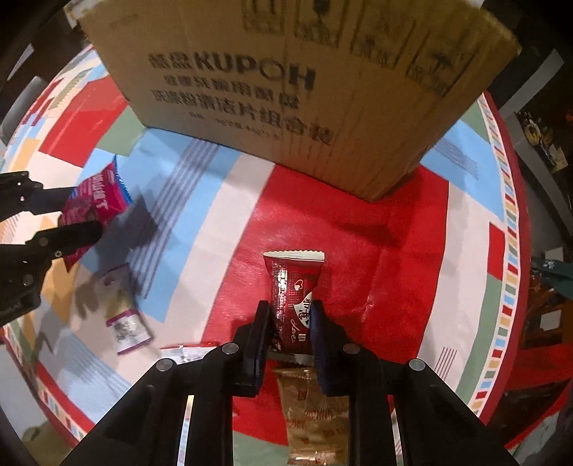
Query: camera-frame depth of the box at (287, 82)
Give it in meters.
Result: Approx. 0.080m
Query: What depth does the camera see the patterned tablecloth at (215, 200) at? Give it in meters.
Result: Approx. 0.154m
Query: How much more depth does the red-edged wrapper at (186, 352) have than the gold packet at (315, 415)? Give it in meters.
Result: Approx. 0.029m
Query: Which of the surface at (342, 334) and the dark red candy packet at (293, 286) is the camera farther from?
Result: The dark red candy packet at (293, 286)
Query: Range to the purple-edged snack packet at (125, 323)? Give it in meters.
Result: Approx. 0.121m
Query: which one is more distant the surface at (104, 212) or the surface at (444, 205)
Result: The surface at (444, 205)
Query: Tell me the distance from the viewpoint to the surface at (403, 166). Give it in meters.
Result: Approx. 0.103m
